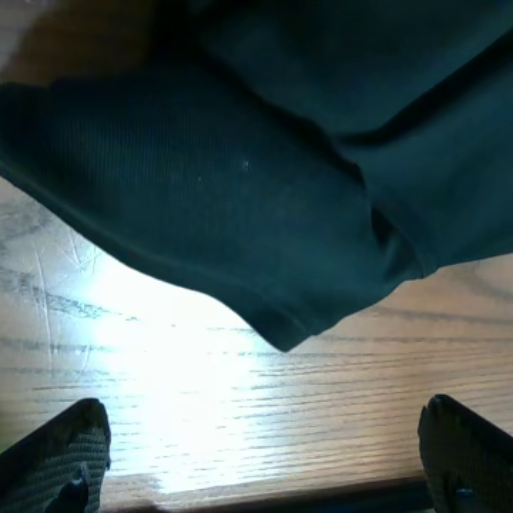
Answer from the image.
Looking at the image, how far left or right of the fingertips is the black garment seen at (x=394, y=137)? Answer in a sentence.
Taken left-right from the claw, the black garment seen at (x=394, y=137) is located 0.047 m right.
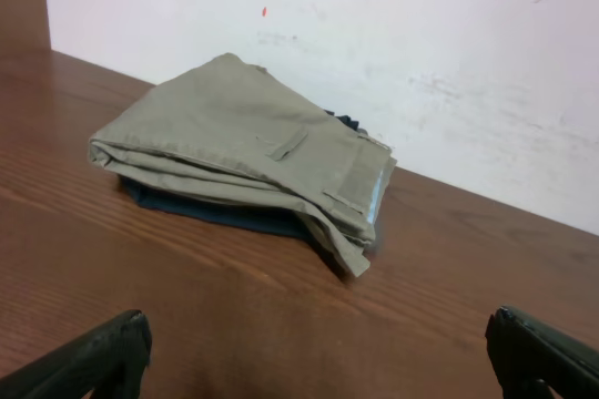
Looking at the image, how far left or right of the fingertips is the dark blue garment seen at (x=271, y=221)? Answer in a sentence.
Taken left-right from the claw, the dark blue garment seen at (x=271, y=221) is located 0.051 m left.
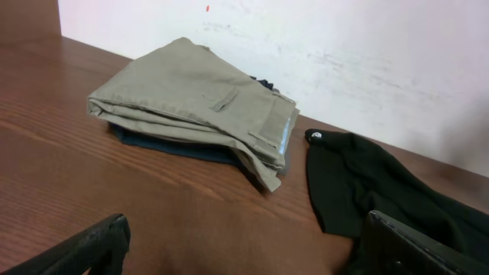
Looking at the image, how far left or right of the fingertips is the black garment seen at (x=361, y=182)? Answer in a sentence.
Taken left-right from the claw, the black garment seen at (x=361, y=182) is located 0.193 m right.
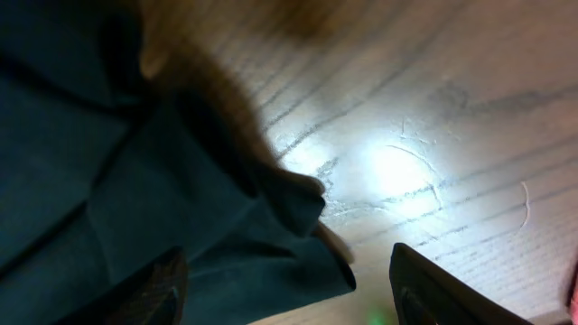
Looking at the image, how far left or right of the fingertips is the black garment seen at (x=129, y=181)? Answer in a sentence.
Taken left-right from the claw, the black garment seen at (x=129, y=181) is located 0.062 m left.
